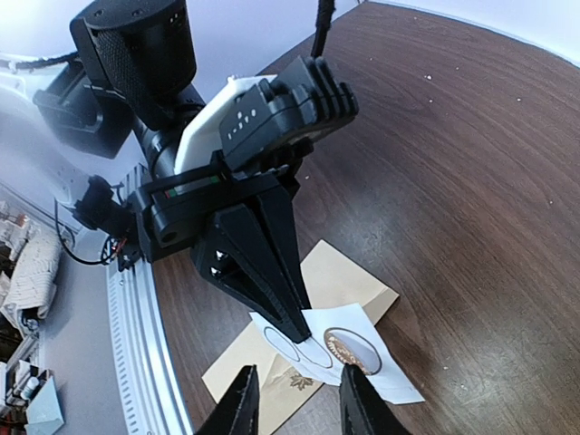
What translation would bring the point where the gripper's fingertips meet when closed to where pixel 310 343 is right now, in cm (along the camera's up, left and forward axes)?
(-1.5, -0.7, 6.6)

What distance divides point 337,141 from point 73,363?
2.090 feet

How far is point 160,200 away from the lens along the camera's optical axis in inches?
5.22

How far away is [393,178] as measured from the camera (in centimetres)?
33.9

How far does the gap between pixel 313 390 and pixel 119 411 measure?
1.054 ft

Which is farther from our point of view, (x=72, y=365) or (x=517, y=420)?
(x=72, y=365)

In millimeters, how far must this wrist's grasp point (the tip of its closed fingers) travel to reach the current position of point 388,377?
61

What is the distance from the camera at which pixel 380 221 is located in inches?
12.60

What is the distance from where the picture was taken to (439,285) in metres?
0.26

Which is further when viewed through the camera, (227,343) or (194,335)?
(194,335)

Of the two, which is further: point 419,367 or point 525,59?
point 525,59

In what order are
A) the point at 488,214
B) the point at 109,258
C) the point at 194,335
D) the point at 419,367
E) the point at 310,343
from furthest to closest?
1. the point at 109,258
2. the point at 194,335
3. the point at 488,214
4. the point at 419,367
5. the point at 310,343

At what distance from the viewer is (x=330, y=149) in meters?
0.41

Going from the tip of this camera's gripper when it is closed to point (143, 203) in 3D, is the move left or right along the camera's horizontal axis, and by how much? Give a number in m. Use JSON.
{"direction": "left", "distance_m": 0.072}

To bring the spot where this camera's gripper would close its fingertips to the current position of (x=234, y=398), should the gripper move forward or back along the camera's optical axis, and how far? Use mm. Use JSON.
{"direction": "back", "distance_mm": 22}

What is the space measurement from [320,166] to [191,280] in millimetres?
237

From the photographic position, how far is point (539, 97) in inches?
11.31

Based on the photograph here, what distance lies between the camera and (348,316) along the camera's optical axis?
0.13 metres

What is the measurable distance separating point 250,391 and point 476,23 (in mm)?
625

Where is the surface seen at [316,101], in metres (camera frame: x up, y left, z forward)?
(0.034, -0.007, 0.088)

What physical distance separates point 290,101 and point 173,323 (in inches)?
15.24

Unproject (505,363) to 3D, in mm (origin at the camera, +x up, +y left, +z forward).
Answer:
(-123, -175, 193)

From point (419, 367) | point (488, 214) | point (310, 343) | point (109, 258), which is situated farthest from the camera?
point (109, 258)

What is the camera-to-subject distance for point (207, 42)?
58.9cm

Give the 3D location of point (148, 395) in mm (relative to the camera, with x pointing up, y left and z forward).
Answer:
(-247, 201, 340)

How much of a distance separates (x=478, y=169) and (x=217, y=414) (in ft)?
1.09

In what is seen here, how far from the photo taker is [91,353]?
17.29 inches
